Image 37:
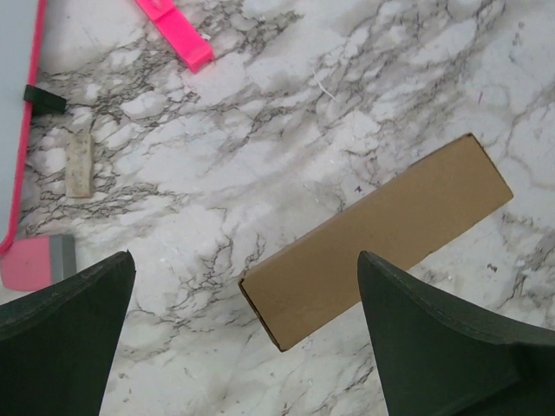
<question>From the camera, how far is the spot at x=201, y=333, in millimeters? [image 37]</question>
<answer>Approx. 312 mm</answer>
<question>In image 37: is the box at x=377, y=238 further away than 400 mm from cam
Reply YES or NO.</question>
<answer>NO</answer>
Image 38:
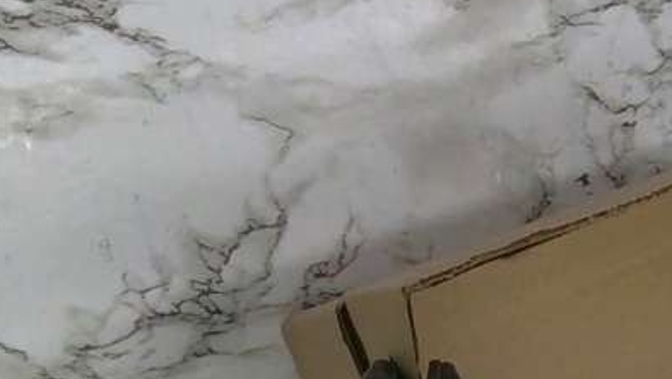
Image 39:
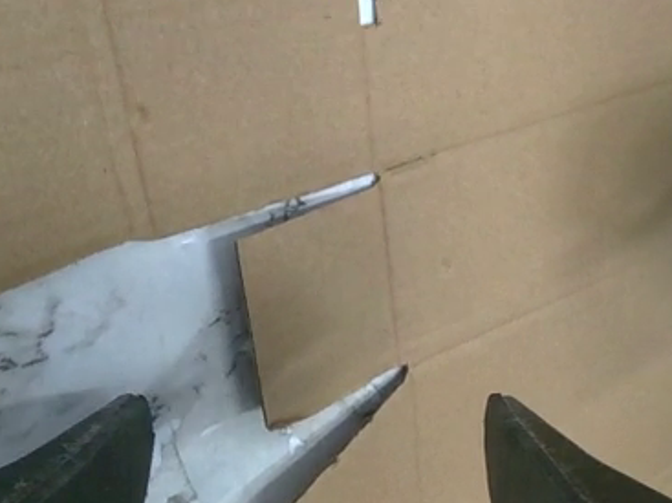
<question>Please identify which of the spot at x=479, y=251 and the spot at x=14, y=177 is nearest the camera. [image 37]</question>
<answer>The spot at x=14, y=177</answer>
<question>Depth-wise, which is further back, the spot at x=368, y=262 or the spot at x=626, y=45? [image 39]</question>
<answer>The spot at x=626, y=45</answer>
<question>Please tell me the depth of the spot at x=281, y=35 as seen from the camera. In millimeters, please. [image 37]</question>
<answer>Approx. 344 mm</answer>
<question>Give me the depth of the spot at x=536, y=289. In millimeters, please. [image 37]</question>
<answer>Approx. 337 mm</answer>
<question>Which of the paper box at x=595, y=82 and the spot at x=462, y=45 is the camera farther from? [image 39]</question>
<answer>The paper box at x=595, y=82</answer>
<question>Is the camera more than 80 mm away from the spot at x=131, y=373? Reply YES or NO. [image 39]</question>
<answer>YES</answer>
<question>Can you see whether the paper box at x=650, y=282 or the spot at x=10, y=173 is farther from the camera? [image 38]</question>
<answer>The spot at x=10, y=173</answer>
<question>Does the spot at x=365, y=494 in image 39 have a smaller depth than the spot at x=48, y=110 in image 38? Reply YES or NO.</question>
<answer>YES</answer>
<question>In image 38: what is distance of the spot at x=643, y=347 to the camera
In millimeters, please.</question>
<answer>Approx. 179 mm</answer>
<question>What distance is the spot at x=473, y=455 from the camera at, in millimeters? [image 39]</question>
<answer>Approx. 218 mm</answer>
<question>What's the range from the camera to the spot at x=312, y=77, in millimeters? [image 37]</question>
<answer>Approx. 342 mm</answer>
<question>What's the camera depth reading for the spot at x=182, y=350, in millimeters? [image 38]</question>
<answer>Approx. 246 mm</answer>
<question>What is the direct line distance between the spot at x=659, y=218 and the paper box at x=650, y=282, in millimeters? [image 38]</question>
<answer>Approx. 17 mm</answer>
